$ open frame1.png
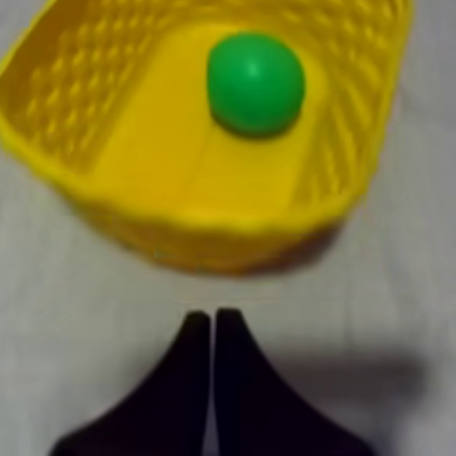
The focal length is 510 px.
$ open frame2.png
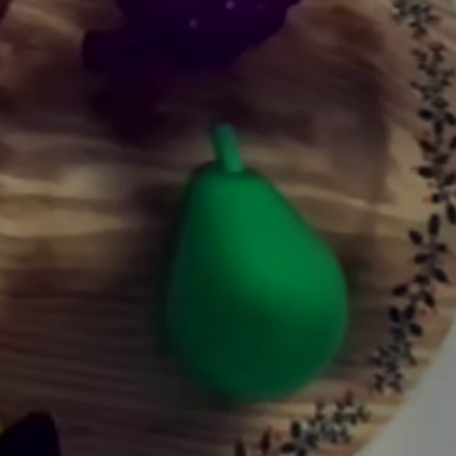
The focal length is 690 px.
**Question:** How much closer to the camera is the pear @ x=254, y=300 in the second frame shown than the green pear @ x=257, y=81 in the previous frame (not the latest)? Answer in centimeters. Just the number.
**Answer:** 8.0

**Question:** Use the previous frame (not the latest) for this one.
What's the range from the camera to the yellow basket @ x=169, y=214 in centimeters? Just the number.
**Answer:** 18.6

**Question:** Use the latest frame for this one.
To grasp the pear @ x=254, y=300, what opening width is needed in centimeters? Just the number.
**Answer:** 5.9

